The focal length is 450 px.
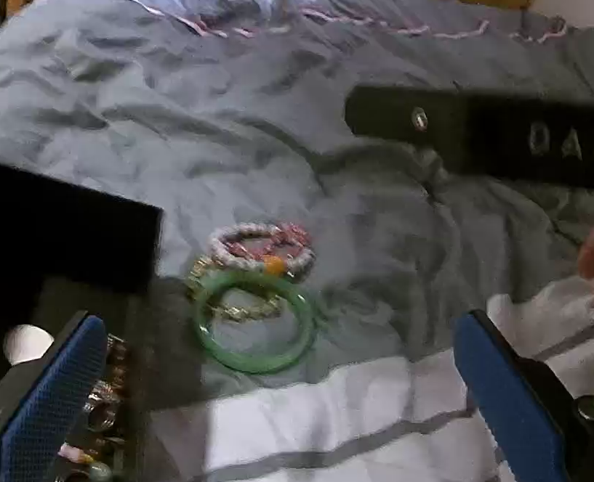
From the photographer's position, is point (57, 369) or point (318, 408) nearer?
point (57, 369)

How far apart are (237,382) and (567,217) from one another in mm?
348

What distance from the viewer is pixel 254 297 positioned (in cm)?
29.5

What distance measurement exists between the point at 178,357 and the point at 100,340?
0.506 ft

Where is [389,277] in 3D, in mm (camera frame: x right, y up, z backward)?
(65, -26, -312)

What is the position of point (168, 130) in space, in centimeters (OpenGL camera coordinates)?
(-11.5, 9.8, -38.3)

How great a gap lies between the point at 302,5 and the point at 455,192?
1.379ft

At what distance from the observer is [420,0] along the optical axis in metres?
0.734

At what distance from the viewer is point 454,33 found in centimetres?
66.8

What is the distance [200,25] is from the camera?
0.551m

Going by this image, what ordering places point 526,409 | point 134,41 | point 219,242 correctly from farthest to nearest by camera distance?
1. point 134,41
2. point 219,242
3. point 526,409

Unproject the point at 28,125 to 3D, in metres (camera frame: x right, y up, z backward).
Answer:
(-0.225, 0.092, -0.320)

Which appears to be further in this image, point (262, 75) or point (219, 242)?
point (262, 75)

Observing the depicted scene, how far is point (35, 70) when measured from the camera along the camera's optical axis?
34.3cm

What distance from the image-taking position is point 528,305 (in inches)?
11.49

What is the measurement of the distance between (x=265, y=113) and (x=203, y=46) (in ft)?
0.587

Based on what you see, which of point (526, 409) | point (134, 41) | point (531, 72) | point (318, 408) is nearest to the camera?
point (526, 409)

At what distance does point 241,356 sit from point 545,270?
0.227 m

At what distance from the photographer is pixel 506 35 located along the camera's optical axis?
2.094 ft

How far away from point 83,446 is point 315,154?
29.8cm

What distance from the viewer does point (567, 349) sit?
255mm

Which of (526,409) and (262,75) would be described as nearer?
(526,409)

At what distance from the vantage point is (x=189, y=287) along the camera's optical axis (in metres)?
0.287
